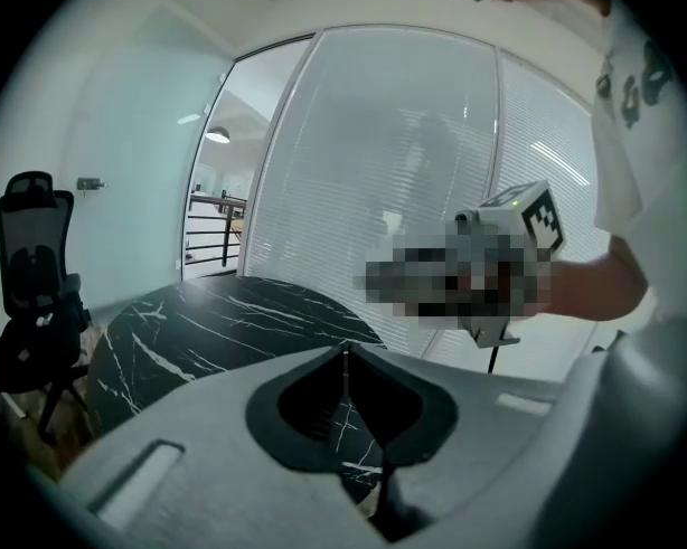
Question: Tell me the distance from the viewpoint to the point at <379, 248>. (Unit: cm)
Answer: 70.8 cm

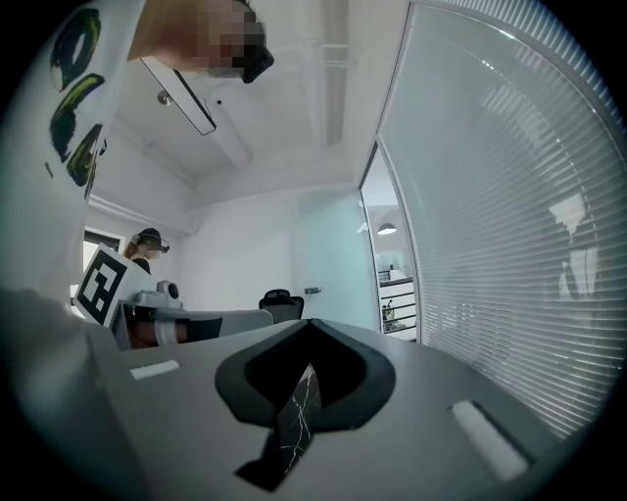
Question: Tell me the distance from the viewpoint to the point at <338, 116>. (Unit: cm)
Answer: 191.5 cm

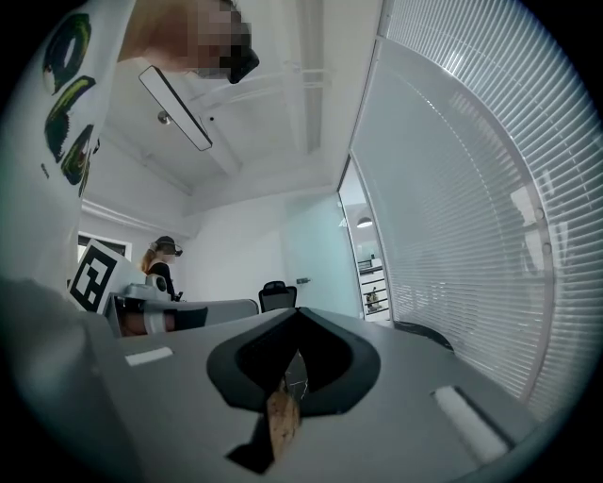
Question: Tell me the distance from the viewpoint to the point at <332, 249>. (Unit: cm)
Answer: 213.5 cm

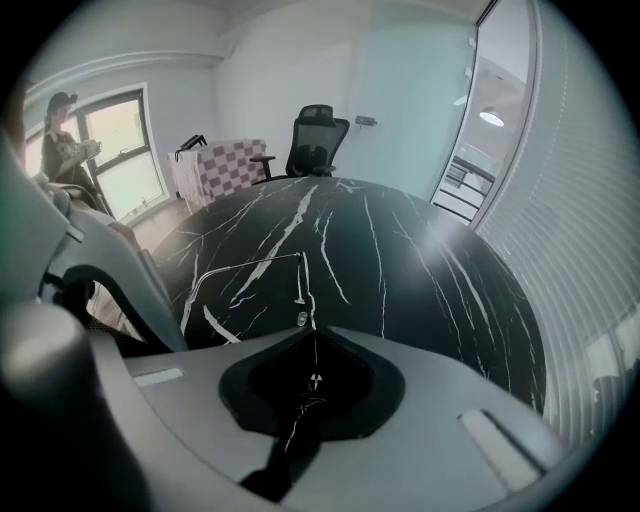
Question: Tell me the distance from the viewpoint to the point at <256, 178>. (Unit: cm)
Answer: 126.4 cm

